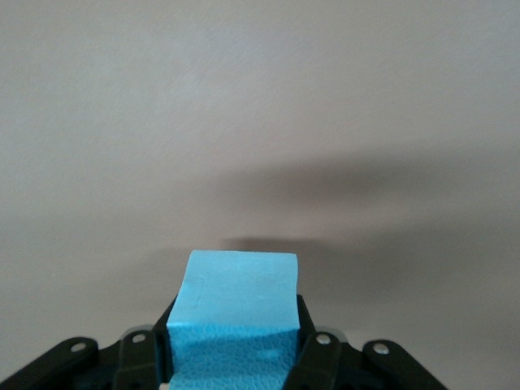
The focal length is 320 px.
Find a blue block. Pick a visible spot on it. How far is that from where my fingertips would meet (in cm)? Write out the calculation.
Where the fingertips would meet: at (241, 310), depth ~ 16.4 cm
Blue block: at (233, 321), depth ~ 13.1 cm
Forward = object depth - fingertip depth = 13.1 - 16.4 = -3.3 cm
Right of the fingertips ~ -0.1 cm
Down from the fingertips ~ -0.8 cm
Distance = sqrt(forward**2 + right**2 + down**2) = sqrt((-3.3)**2 + (-0.1)**2 + (-0.8)**2) = 3.4 cm
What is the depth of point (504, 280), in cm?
22.6
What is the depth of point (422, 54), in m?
0.198
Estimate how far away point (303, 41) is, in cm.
20.0
